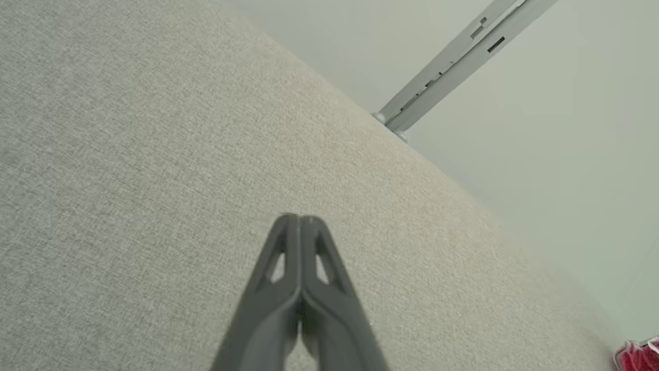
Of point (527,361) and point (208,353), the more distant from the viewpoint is point (527,361).
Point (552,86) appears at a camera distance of 34.1 inches.
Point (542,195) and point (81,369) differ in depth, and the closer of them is point (81,369).
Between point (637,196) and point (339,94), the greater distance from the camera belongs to point (637,196).
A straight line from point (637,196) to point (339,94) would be 33.3 inches long.
